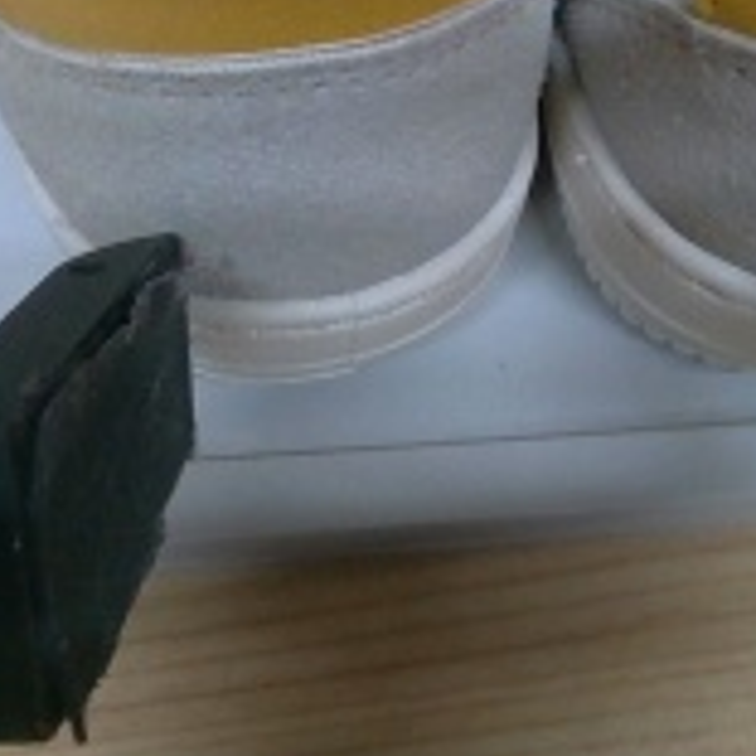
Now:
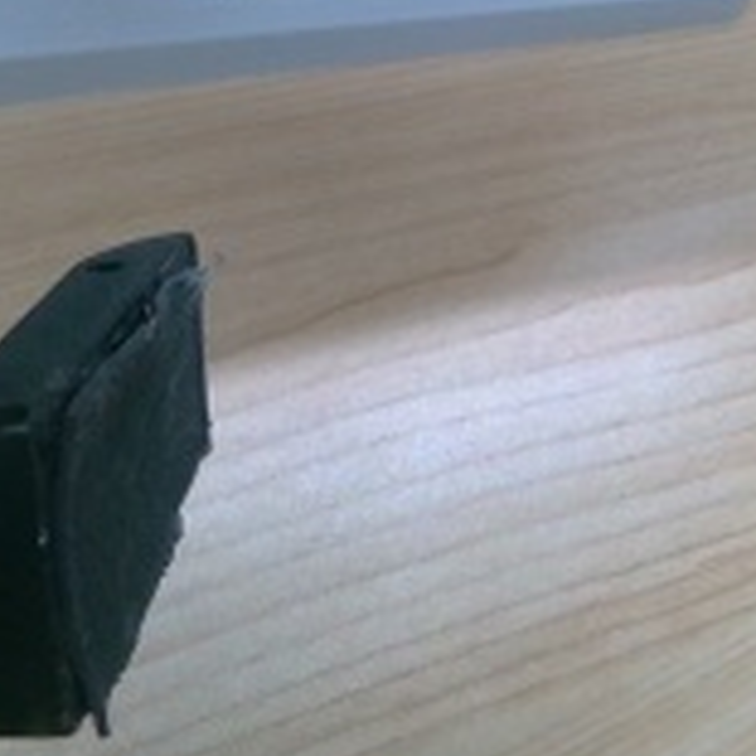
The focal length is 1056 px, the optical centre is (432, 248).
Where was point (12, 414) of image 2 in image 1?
on the gripper
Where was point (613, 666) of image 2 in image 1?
out of view
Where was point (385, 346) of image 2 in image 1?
out of view
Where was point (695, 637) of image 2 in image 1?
out of view
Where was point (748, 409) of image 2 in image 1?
out of view
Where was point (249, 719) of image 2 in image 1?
out of view
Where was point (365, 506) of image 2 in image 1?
out of view
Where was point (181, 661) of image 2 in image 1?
out of view
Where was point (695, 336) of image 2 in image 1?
out of view
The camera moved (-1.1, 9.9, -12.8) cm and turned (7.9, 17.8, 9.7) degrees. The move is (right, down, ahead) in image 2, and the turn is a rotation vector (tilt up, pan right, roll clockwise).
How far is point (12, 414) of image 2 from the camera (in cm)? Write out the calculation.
Match in image 1: it moves with the camera, so can't triangulate
Estimated depth ~ 6.3 cm
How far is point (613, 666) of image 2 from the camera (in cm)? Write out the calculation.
Match in image 1: out of view, so can't triangulate
Estimated depth ~ 17.5 cm
